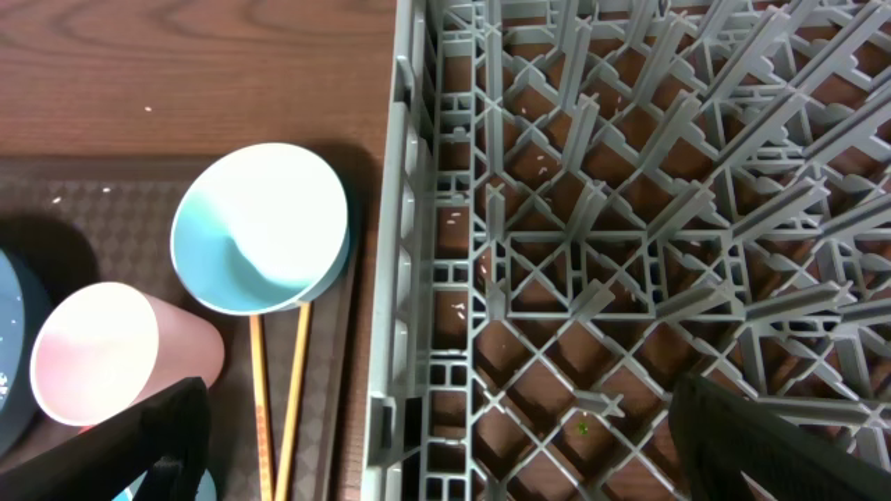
Teleop here, how wide is the light-blue bowl at column 261, row 221 so I can set the jaws in m?
0.116 m
